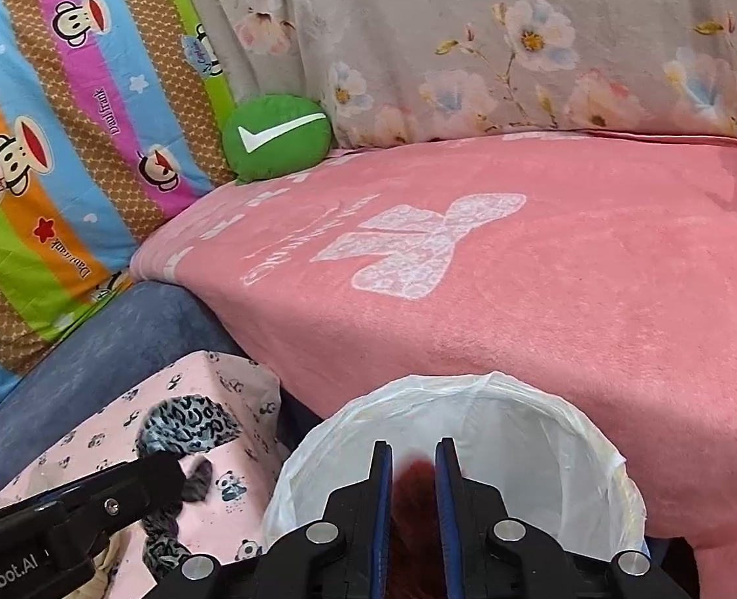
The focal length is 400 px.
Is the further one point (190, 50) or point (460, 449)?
point (190, 50)

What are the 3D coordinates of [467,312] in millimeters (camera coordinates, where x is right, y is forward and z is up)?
(88, 357, -11)

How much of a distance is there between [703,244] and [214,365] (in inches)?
25.36

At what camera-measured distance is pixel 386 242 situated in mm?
534

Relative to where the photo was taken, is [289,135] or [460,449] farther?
[289,135]

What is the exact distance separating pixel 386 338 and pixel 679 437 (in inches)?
10.82

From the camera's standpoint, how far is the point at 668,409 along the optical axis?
21.6 centimetres

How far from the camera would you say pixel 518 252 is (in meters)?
0.420

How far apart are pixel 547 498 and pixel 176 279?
0.819 metres

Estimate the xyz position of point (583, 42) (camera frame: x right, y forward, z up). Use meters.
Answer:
(0.399, 0.605, 0.534)

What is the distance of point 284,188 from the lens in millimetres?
1009

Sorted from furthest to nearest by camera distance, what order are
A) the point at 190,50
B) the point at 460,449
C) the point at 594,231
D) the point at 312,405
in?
the point at 190,50 > the point at 312,405 > the point at 594,231 > the point at 460,449

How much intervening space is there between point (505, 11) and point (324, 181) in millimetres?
572

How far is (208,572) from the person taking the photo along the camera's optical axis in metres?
0.062

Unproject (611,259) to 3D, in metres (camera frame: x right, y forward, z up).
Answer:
(0.244, 0.360, 0.048)

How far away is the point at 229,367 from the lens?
1.989ft

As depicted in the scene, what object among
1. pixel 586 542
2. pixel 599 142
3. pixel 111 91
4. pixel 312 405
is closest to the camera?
pixel 586 542

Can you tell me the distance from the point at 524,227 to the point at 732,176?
1.263 ft

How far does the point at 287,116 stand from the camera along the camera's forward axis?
119.2 centimetres

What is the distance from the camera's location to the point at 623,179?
1.644ft

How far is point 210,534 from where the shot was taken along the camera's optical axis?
0.278m

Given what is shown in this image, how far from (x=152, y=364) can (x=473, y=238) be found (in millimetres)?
674

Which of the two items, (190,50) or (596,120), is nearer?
(596,120)
